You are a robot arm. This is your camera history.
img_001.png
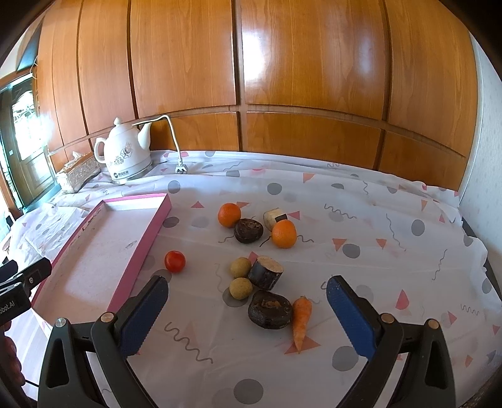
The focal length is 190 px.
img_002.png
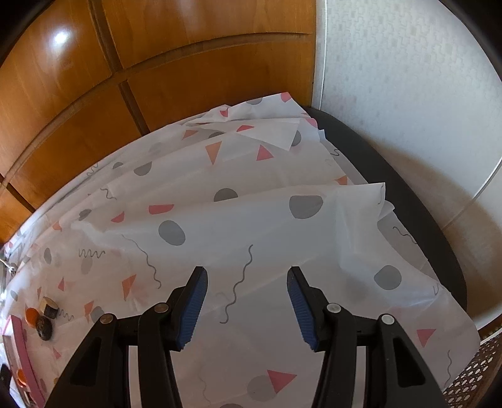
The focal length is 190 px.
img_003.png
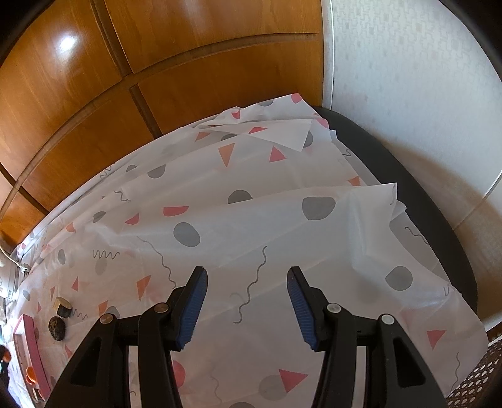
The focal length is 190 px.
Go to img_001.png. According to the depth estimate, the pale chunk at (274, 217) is 29.5 centimetres from the camera.
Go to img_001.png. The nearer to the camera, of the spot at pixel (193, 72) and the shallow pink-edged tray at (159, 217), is the shallow pink-edged tray at (159, 217).
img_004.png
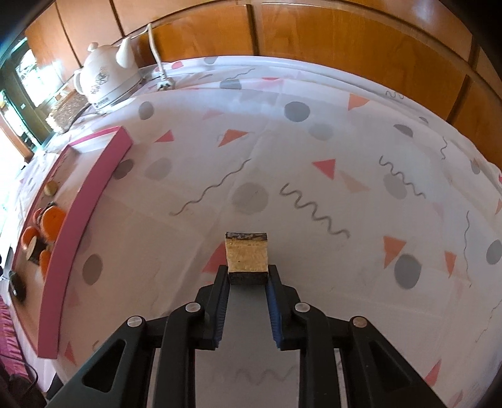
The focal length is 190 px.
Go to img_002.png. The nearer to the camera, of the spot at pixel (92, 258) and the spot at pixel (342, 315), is the spot at pixel (342, 315).
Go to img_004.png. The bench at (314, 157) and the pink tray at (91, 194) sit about 24.0 centimetres from each other.
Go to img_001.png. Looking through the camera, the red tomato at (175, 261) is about 23.5 centimetres away.
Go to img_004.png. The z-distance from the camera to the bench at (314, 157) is 17.4 centimetres.
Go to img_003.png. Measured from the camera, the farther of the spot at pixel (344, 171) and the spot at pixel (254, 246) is the spot at pixel (344, 171).
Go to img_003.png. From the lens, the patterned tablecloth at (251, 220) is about 18.2 centimetres away.
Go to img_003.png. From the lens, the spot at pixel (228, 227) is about 18.9 centimetres away.
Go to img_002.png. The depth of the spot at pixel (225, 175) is 25.6 centimetres.
